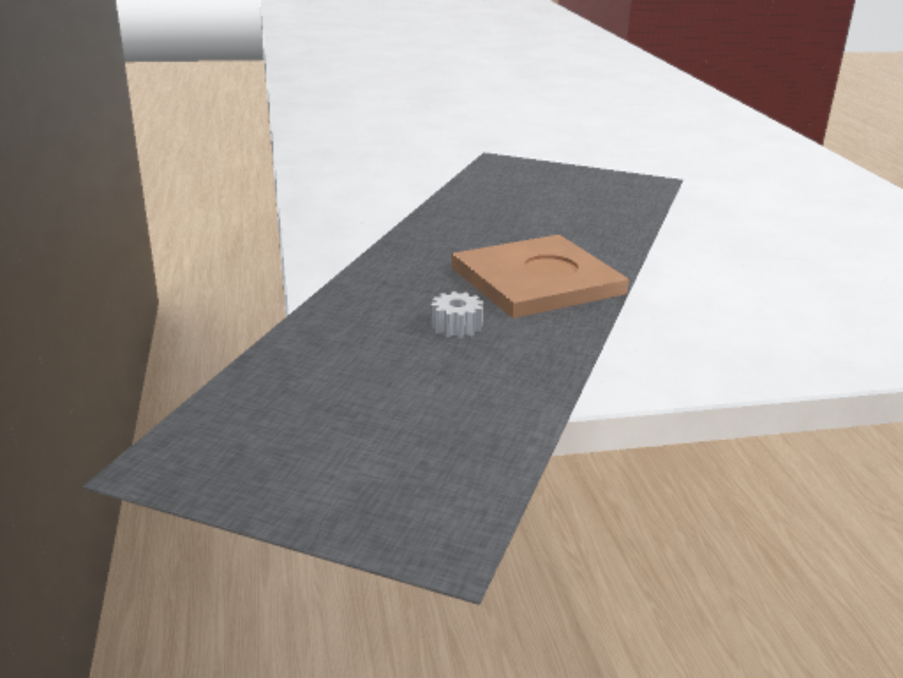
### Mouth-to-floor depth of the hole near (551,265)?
0.3 centimeters

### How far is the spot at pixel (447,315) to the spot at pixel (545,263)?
13.8 centimeters

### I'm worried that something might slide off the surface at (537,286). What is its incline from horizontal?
1°

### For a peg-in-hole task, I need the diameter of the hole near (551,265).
4.4 centimeters

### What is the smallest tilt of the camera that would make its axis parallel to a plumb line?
61°

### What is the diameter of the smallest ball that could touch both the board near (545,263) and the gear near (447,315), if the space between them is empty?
2.5 centimeters

